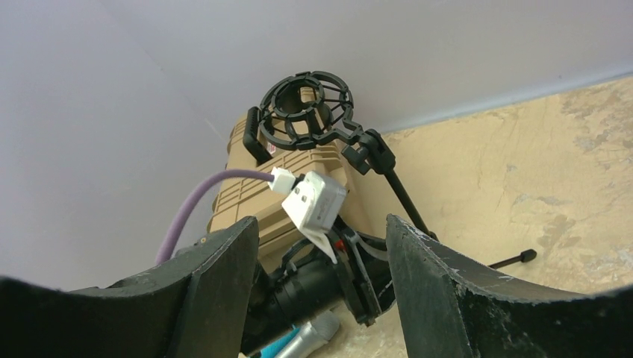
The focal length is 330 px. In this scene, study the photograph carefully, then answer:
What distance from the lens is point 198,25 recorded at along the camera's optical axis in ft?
2.585

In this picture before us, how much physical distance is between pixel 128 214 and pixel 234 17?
54.8cm

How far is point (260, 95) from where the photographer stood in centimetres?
89.0

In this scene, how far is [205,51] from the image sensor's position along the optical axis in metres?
0.841

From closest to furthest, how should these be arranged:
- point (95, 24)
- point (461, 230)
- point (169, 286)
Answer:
point (169, 286) < point (461, 230) < point (95, 24)

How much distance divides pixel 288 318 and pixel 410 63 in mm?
595

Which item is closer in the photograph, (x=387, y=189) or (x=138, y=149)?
(x=387, y=189)

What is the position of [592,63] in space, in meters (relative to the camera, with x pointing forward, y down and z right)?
(0.585, -0.219, 0.493)

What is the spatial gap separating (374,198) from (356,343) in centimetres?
28.8

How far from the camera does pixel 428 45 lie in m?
0.652

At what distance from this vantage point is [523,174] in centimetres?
52.9

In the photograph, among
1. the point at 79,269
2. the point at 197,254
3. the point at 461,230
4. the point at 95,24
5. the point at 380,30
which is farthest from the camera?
the point at 95,24

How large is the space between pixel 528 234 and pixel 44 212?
2.980ft

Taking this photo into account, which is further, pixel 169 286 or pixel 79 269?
pixel 79 269

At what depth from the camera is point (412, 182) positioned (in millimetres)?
649

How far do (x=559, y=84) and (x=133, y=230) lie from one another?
1006mm

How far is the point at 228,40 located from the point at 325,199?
2.258 feet

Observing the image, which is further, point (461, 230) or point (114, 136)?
point (114, 136)

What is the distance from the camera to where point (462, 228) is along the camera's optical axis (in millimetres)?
521

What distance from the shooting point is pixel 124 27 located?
85.9cm

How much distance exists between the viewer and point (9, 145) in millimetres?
645

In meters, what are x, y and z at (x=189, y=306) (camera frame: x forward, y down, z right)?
(0.076, 0.029, -0.031)

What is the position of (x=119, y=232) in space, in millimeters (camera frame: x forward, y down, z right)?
(788, 120, -499)
